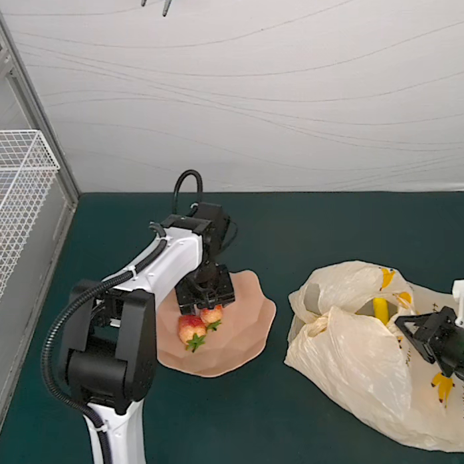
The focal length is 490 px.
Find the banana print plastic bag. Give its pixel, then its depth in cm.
(346, 334), 76.4 cm
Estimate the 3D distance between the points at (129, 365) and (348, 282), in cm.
49.6
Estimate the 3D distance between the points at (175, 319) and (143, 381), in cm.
43.7
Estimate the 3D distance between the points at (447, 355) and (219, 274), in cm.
42.6
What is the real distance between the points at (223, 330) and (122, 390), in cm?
45.4
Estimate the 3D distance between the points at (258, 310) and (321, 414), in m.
0.235
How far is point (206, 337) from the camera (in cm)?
96.6
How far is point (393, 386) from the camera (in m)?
0.767
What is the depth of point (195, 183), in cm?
87.7
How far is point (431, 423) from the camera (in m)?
0.771
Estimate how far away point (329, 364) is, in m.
0.792
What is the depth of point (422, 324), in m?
0.764
